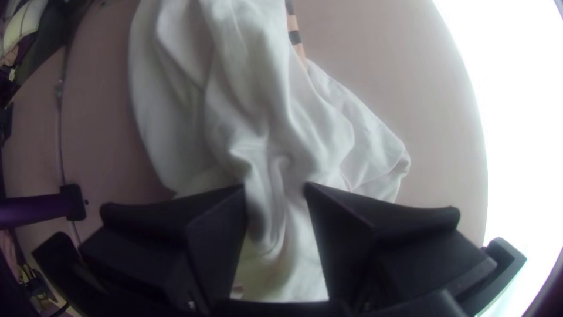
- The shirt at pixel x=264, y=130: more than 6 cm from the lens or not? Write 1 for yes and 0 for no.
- 1
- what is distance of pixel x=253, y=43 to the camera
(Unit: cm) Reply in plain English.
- Looking through the camera, pixel x=253, y=43 is about 11.3 cm away.
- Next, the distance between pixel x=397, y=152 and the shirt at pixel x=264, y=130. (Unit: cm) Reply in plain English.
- Taking depth into account, pixel x=397, y=152 and the shirt at pixel x=264, y=130 are 15.8 cm apart.
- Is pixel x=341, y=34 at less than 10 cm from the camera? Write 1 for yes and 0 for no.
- 0
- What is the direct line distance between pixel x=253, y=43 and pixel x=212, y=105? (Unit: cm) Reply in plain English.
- Pixel x=253, y=43 and pixel x=212, y=105 sit about 4.7 cm from each other.
